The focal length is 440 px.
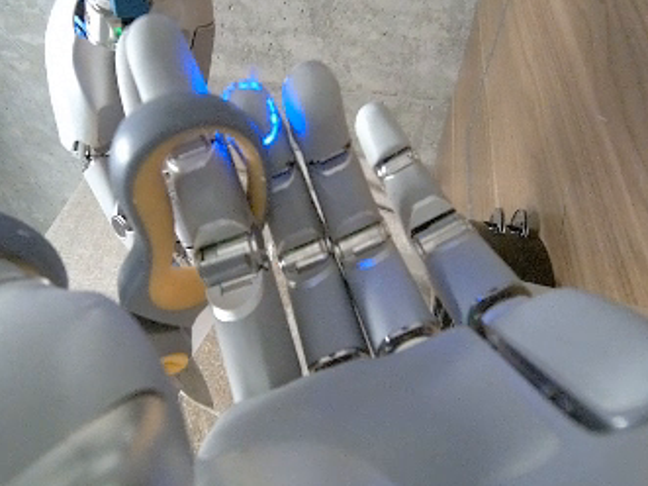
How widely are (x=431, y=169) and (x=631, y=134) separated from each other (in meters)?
0.840

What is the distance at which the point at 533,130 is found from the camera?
1.414 ft

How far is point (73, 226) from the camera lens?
92.5 cm

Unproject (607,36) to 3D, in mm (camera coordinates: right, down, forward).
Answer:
(187, -127, 315)

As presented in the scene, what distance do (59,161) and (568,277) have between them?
1.402 metres

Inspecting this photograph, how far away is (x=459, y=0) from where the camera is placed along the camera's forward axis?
83.1 cm

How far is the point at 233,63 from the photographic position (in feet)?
3.194

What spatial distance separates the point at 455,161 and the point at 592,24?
0.465m

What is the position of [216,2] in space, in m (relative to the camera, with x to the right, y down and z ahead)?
(-0.225, -0.452, 0.884)

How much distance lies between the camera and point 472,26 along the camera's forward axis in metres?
0.835

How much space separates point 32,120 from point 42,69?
18.9 cm

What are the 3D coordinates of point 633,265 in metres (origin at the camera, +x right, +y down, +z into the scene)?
(0.160, 0.011, 0.247)

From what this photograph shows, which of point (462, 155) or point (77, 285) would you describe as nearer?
point (462, 155)

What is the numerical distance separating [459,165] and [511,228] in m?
0.393

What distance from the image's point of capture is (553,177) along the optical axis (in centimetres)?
36.8

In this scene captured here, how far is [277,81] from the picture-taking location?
39.06 inches

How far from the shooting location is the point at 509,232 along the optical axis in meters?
0.383

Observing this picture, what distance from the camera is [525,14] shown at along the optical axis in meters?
0.510

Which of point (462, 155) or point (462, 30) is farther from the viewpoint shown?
point (462, 30)

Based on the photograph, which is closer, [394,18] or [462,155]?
[462,155]

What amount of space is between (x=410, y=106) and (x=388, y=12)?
0.197m
